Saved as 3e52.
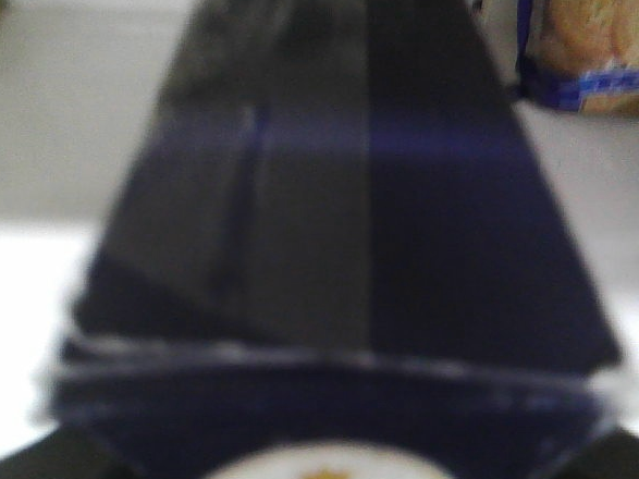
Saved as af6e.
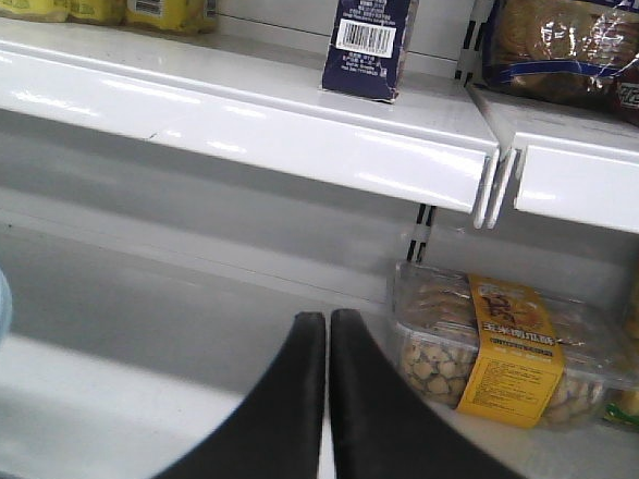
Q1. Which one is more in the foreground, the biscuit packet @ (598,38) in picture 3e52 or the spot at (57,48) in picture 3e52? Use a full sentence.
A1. Depth-wise, of the biscuit packet @ (598,38) in picture 3e52 and the spot at (57,48) in picture 3e52, the nearer is the biscuit packet @ (598,38) in picture 3e52.

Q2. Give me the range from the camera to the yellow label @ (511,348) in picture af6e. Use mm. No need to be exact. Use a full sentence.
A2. Measured from the camera, the yellow label @ (511,348) in picture af6e is 478 mm away.

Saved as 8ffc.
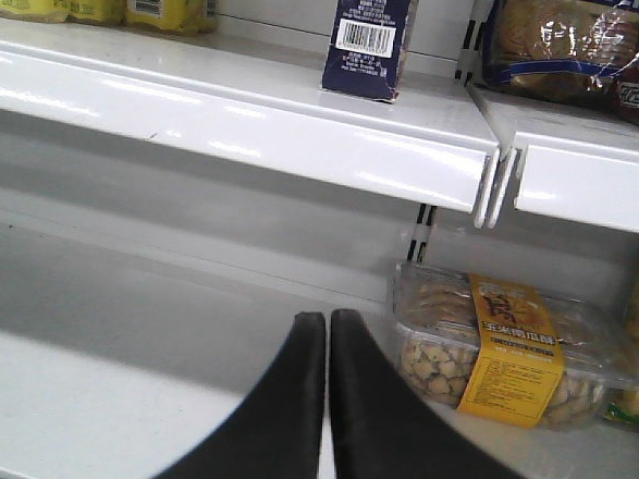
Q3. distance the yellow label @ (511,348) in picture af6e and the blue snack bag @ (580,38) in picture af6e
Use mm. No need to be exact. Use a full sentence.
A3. The Euclidean distance from the yellow label @ (511,348) in picture af6e to the blue snack bag @ (580,38) in picture af6e measures 264 mm.

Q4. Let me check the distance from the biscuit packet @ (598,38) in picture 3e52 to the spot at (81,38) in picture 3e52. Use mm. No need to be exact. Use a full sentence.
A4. The vector from the biscuit packet @ (598,38) in picture 3e52 to the spot at (81,38) in picture 3e52 has a length of 258 mm.

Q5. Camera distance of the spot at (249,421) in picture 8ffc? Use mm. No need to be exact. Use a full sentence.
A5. The spot at (249,421) in picture 8ffc sits 77 mm from the camera.

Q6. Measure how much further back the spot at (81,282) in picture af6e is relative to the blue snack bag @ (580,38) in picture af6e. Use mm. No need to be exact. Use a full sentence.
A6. Relative to the camera, the spot at (81,282) in picture af6e is deeper than the blue snack bag @ (580,38) in picture af6e by 216 mm.

